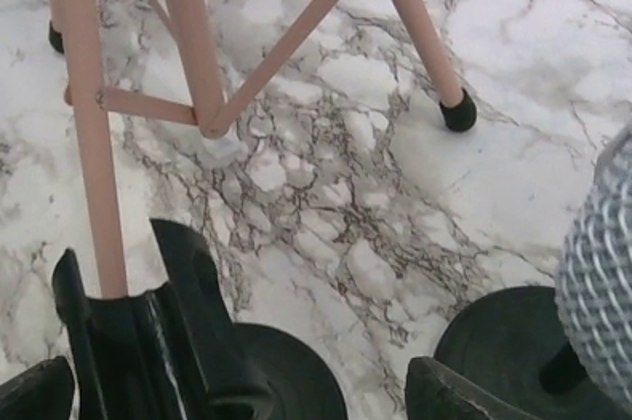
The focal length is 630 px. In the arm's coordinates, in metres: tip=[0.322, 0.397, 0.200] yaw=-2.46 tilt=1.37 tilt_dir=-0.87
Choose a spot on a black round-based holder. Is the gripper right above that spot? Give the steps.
Black round-based holder: pixel (210, 408)
Going straight down, the gripper lands at: (234, 374)
Offset right in the picture ≈ -0.005 m
Offset up in the picture ≈ -0.010 m
Picture right, in the arm's axes = (cos(yaw), sin(yaw)) = (cos(-2.46), sin(-2.46)) = (-0.777, -0.630)
Picture up, in the arm's axes = (-sin(yaw), cos(yaw)) = (0.630, -0.777)
Move = offset right × picture right + offset up × picture up = -0.005 × (-0.777, -0.630) + (-0.010) × (0.630, -0.777) = (-0.002, 0.011) m
New position = tip + move = (0.322, 0.397) + (-0.002, 0.011) = (0.320, 0.408) m
Distance to move = √((-0.002)² + 0.011²) = 0.011 m
Lined up (within 0.02 m)? 0.011 < 0.02, so yes
